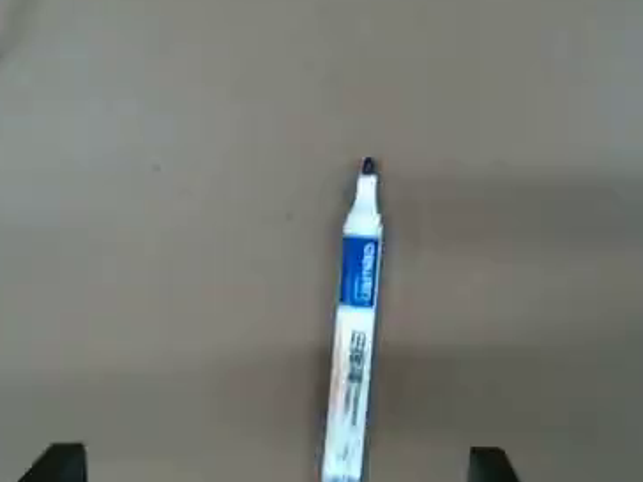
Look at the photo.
**Question:** pointing line of jaws within 4 cm of the marker @ (350, 336)
Answer yes or no.
**Answer:** Yes.

**Question:** Is the gripper going to be short of the marker @ (350, 336) even after moving 5 cm in the direction it points? Answer yes or no.
**Answer:** Yes.

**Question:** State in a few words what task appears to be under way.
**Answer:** Probably picking up a marker

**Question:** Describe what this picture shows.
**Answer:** A white marker with a blue label band and a dark tip lies on a plain brownish-grey surface, with two dark gripper fingertips at the bottom edge.

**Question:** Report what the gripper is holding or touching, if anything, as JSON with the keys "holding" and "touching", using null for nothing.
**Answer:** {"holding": null, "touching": null}

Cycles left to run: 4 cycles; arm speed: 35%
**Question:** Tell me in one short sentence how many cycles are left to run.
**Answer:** There are 4 cycles left to run.

